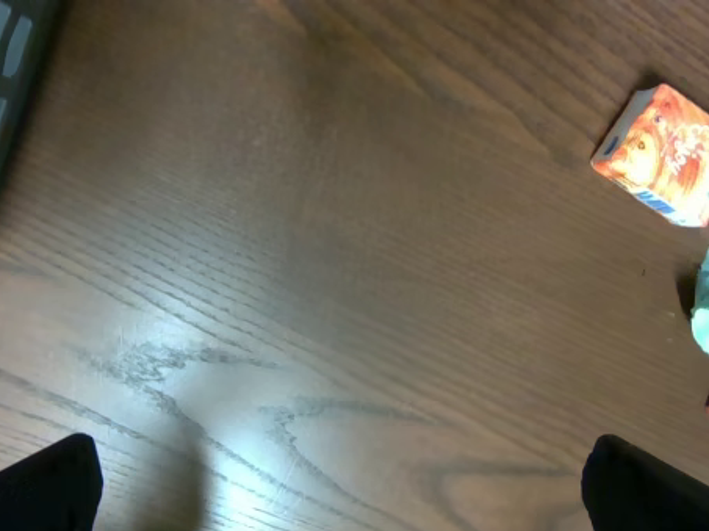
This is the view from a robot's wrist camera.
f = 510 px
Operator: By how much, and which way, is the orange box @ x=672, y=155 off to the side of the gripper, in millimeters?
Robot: 189 right
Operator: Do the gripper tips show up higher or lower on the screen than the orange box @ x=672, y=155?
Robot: lower
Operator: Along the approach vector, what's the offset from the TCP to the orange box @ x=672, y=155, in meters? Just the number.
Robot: 0.22
